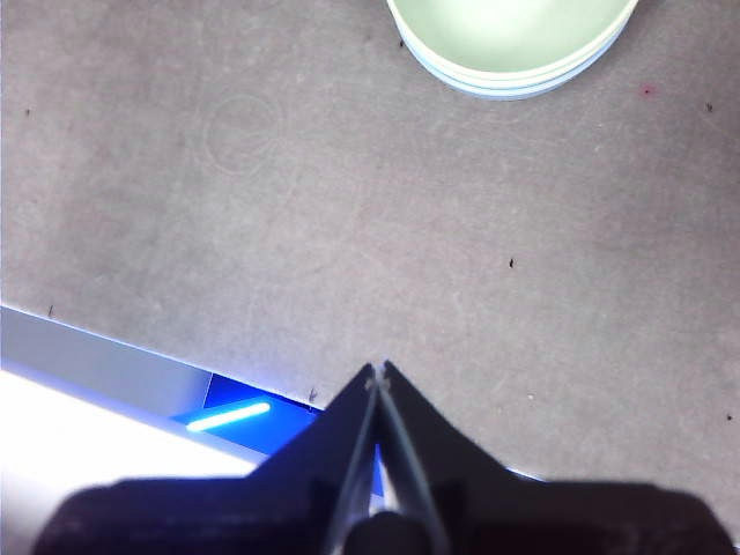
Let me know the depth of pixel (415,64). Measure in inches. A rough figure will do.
14
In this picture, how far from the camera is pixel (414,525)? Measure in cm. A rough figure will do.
8
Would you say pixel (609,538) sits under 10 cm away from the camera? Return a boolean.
True
